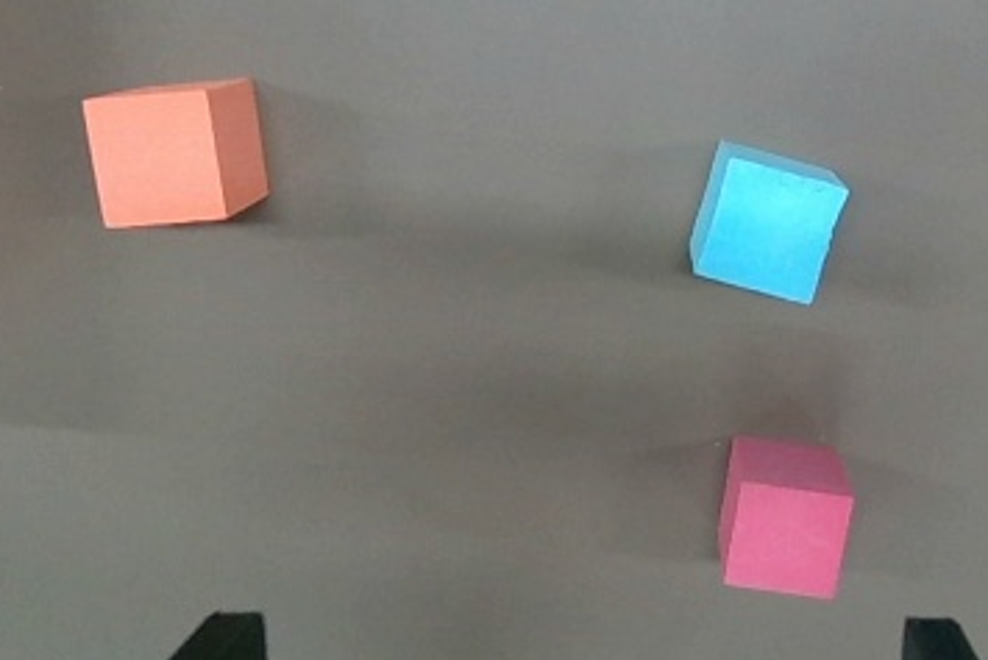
Which side of the photo is the red cube at (783, 516) not on, right or left?
1: left
2: right
1
Judged from the camera's view, is the sentence 'the orange cube at (179, 151) is not on the gripper's left' true or false?
1: false
2: true
1
Starting at the orange cube at (179, 151) in the picture, which direction, left or right, leads horizontally to the red cube at (783, 516)?
1: left
2: right
2
